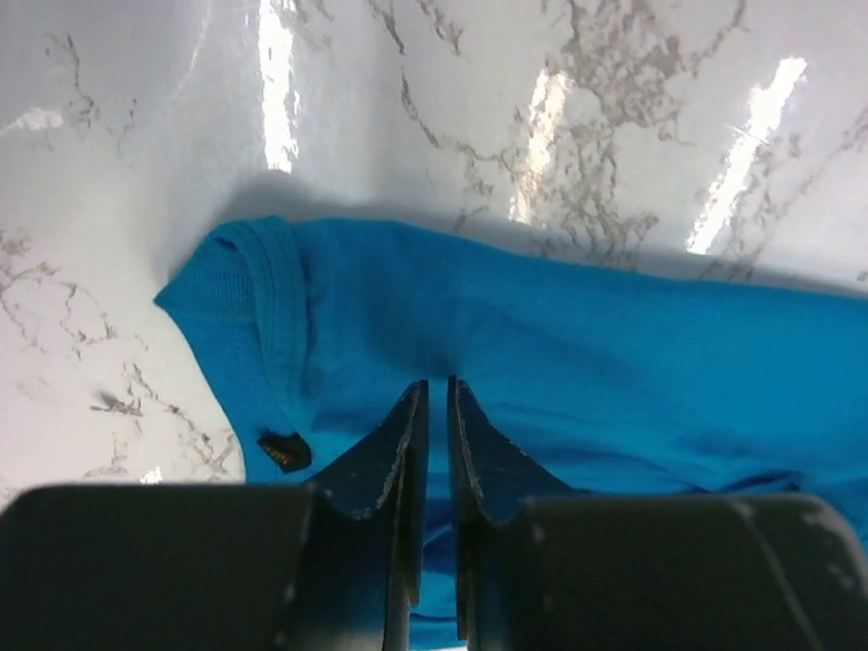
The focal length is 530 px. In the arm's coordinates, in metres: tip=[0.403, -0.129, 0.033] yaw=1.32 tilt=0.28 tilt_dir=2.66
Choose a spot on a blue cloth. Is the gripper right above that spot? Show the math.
Blue cloth: pixel (643, 385)
Spot straight below the gripper: (434, 375)
Error right in the picture ~ 0.067 m
Error up in the picture ~ -0.011 m
Picture right, in the arm's axes = (cos(yaw), sin(yaw)) = (cos(1.32), sin(1.32)) = (0.248, 0.969)
Picture up, in the arm's axes = (-sin(yaw), cos(yaw)) = (-0.969, 0.248)
Move = error right * picture right + error up * picture up = 0.067 * (0.248, 0.969) + (-0.011) * (-0.969, 0.248) = (0.027, 0.062) m
New position = tip + move = (0.403, -0.129) + (0.027, 0.062) = (0.430, -0.067) m
Length of the move = sqrt(0.027**2 + 0.062**2) = 0.068 m
Lined up (within 0.02 m)? 0.068 >= 0.02, so no
